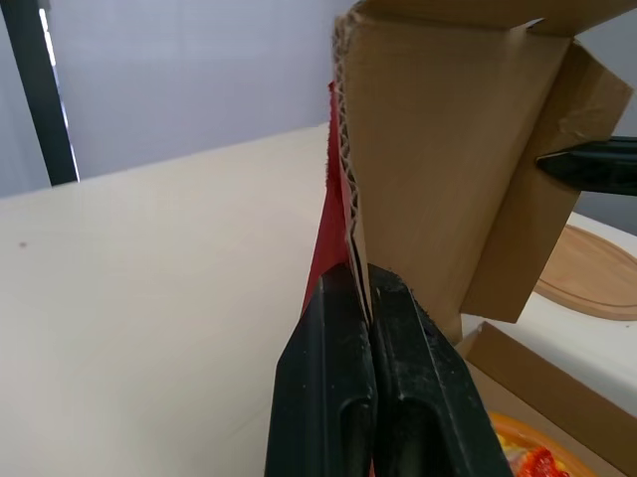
Give me the range from the camera to the spot at pixel (60, 34). Answer in a sentence. I'd say 50.7cm.
Can you estimate how far the spot at pixel (572, 247) is from the spot at pixel (60, 34)? Answer in a sentence. I'd say 72.6cm.
please estimate depth for the spot at pixel (399, 320)
Tell me briefly. 6.8cm or so.
Find the depth of the spot at pixel (572, 247). Answer in a sentence. That's 50.3cm.
I'm checking: the spot at pixel (61, 156) further than 130cm from the camera? Answer yes or no. No.
Quick one: the spot at pixel (8, 153) nearer the lens than the spot at pixel (595, 437)? Answer yes or no. No.
